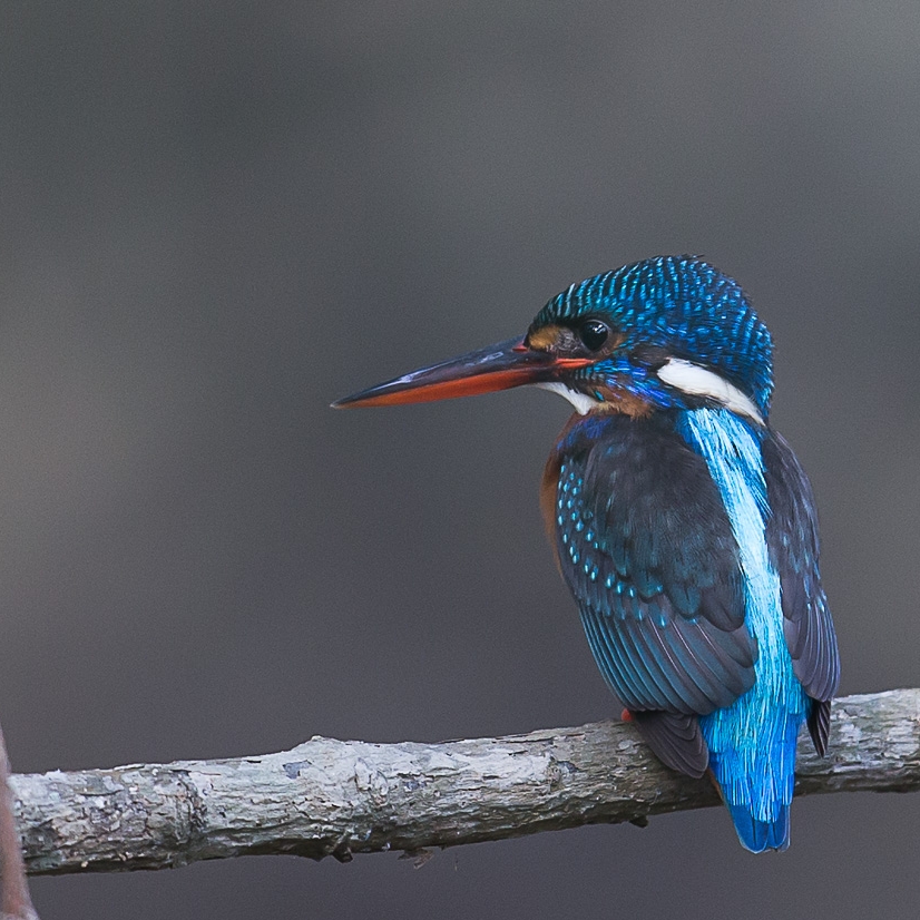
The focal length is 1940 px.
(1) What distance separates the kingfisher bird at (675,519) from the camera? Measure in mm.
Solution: Looks like 357 millimetres.
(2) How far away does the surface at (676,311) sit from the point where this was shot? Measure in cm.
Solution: About 39.2 centimetres.
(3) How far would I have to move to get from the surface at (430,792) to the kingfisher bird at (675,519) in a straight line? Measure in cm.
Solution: 7.2 centimetres
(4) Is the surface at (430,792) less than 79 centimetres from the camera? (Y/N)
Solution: Y
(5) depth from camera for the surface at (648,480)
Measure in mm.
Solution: 364 millimetres or so.
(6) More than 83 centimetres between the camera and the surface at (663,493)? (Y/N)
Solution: N
